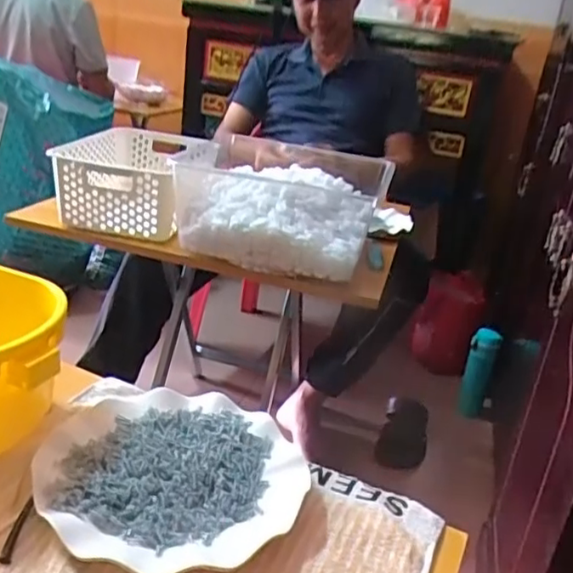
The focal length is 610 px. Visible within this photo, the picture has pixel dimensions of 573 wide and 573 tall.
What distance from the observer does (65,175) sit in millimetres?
908

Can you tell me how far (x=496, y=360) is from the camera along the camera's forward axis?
1474 millimetres

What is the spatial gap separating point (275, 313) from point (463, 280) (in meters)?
0.55

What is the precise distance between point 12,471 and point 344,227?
56.8 cm

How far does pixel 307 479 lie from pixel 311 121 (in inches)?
51.50

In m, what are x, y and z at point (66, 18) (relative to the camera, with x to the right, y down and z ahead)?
(-0.630, -0.769, 1.758)

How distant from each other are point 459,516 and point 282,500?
93.8 centimetres

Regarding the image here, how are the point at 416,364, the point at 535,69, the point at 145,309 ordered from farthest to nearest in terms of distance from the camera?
the point at 535,69 > the point at 416,364 > the point at 145,309

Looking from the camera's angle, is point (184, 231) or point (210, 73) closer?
point (184, 231)

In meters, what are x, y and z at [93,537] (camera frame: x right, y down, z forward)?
(-0.118, 0.154, 0.377)

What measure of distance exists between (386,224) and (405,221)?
3.6cm

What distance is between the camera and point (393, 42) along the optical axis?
1634 mm

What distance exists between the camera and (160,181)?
86.7cm

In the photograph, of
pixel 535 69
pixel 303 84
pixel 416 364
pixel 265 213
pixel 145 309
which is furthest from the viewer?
pixel 535 69

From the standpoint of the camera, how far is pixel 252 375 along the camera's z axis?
1.52 meters

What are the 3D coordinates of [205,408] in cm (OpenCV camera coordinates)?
(-6.8, 10.2, 51.1)

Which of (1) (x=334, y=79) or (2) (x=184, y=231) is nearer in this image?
(2) (x=184, y=231)

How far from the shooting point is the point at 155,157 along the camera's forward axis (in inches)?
46.32

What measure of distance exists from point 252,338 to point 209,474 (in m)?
1.45

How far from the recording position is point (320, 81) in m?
1.45

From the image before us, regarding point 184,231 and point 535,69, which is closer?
point 184,231

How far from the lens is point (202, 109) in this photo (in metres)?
1.87

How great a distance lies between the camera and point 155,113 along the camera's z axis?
2.32m
